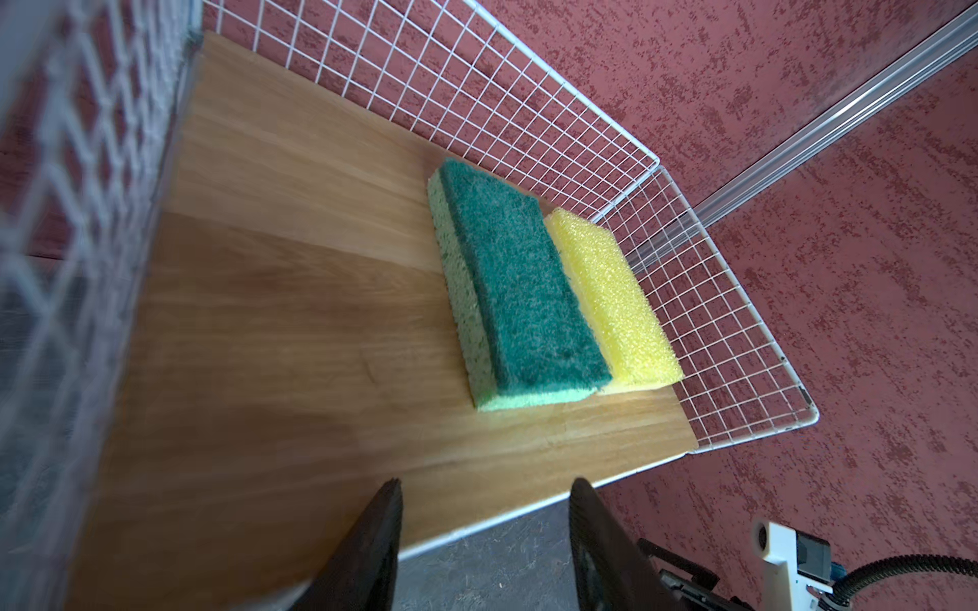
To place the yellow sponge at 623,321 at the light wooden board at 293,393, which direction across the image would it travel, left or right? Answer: left
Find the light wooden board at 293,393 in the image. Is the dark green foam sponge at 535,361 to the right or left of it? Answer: right
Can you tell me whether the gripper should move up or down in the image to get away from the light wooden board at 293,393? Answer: down
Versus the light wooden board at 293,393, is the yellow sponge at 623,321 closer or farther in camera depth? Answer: farther
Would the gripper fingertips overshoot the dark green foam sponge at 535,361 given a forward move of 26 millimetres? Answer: no
